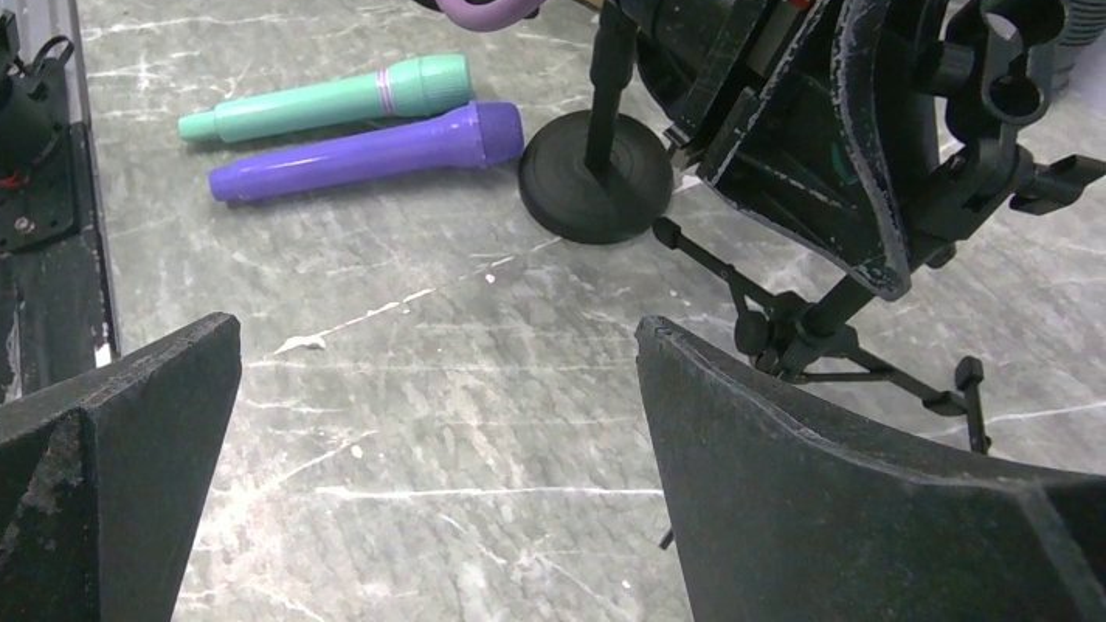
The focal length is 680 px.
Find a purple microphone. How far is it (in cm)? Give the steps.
Location: (469, 137)
Edges: (211, 173), (521, 129)
Apparent size = sqrt((521 - 211)^2 + (173 - 129)^2) = 313 px
True size ≈ 23.1 cm
Depth = focal length * true size / apparent size = 680 * 23.1 / 313 = 50.2 cm
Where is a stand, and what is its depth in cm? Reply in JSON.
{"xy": [596, 165], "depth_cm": 47.0}
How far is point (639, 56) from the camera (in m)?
0.316
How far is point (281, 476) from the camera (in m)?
0.414
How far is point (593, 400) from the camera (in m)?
0.417
